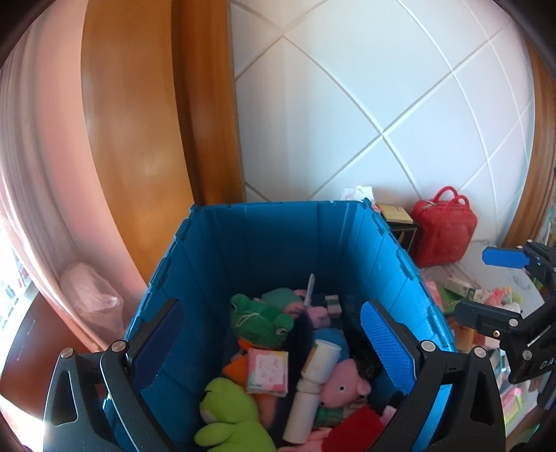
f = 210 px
| white tube pixel | (313, 382) |
| the blue plastic crate at (264, 240) ↔ pixel (382, 79) distance (centimetres) | 59.4 |
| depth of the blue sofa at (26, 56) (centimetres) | can't see any blue sofa |
